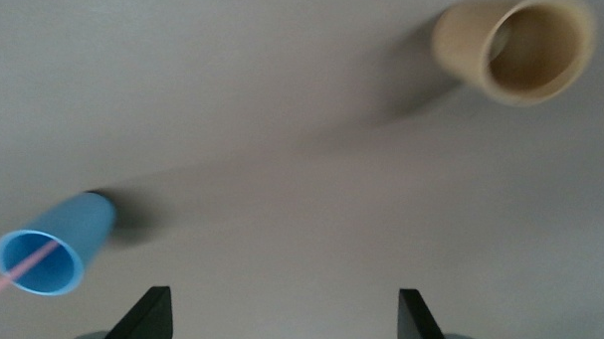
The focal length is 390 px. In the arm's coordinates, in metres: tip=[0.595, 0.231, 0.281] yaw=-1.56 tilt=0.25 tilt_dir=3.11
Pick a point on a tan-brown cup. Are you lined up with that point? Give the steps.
Tan-brown cup: pixel (521, 51)
Where the gripper would land: (305, 117)
Offset right in the image ≈ 0.209 m
Offset up in the image ≈ 0.077 m
Image right, in the arm's axes = (cos(yaw), sin(yaw)) = (cos(-1.56), sin(-1.56)) = (0.011, -1.000)
Image up, in the arm's axes = (-sin(yaw), cos(yaw)) = (1.000, 0.011)
Move = offset right * image right + offset up * image up = 0.209 * (0.011, -1.000) + 0.077 * (1.000, 0.011) = (0.079, -0.208) m
Goal = tip + move = (0.595, 0.231) + (0.079, -0.208) = (0.674, 0.023) m
Length of the move = sqrt(0.079^2 + (-0.208)^2) = 0.222 m
Lined up (within 0.02 m)? 0.222 >= 0.02, so no
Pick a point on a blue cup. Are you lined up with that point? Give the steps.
Blue cup: pixel (81, 221)
Where the gripper would land: (305, 117)
Offset right in the image ≈ -0.238 m
Offset up in the image ≈ -0.093 m
Image right, in the arm's axes = (cos(yaw), sin(yaw)) = (cos(-1.56), sin(-1.56)) = (0.011, -1.000)
Image up, in the arm's axes = (-sin(yaw), cos(yaw)) = (1.000, 0.011)
Move = offset right * image right + offset up * image up = -0.238 * (0.011, -1.000) + (-0.093) * (1.000, 0.011) = (-0.096, 0.237) m
Goal = tip + move = (0.595, 0.231) + (-0.096, 0.237) = (0.499, 0.468) m
Length of the move = sqrt((-0.096)^2 + 0.237^2) = 0.256 m
Lined up (within 0.02 m)? 0.256 >= 0.02, so no
